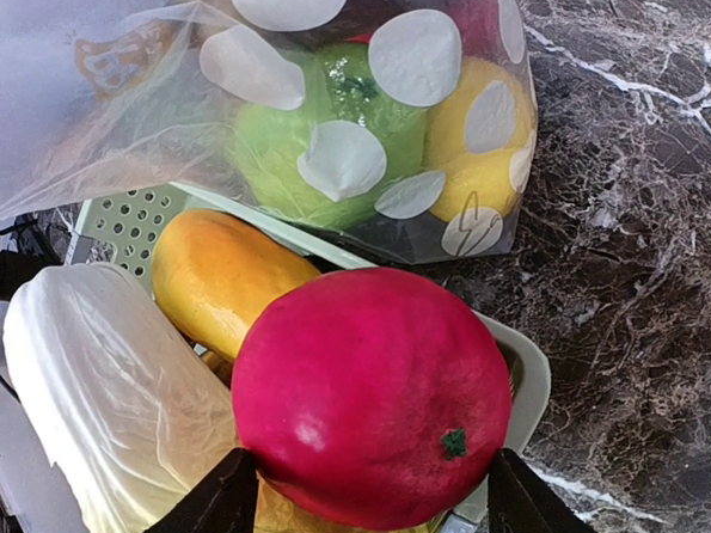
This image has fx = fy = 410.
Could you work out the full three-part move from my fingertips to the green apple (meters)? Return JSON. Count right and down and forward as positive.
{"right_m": -0.009, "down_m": -0.092, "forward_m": 0.047}
